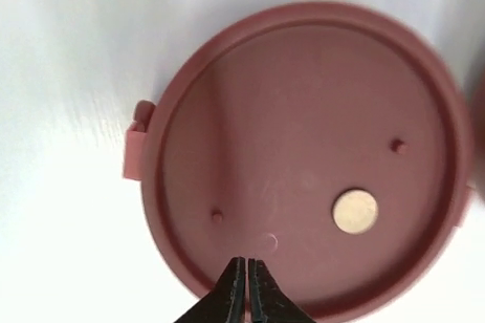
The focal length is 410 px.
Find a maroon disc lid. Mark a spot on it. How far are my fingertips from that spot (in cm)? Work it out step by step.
Where the fingertips would meet: at (249, 270), depth ≈ 14.9 cm
Maroon disc lid: at (308, 141), depth ≈ 17.9 cm
Ahead = object depth - fingertip depth = 17.9 - 14.9 = 3.0 cm
Right of the fingertips ≈ 2.5 cm
Down from the fingertips ≈ -5.3 cm
Distance = sqrt(ahead^2 + right^2 + down^2) = sqrt(3.0^2 + 2.5^2 + (-5.3)^2) = 6.6 cm
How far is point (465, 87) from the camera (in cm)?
24.0
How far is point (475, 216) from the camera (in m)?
0.272
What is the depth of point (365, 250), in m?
0.197
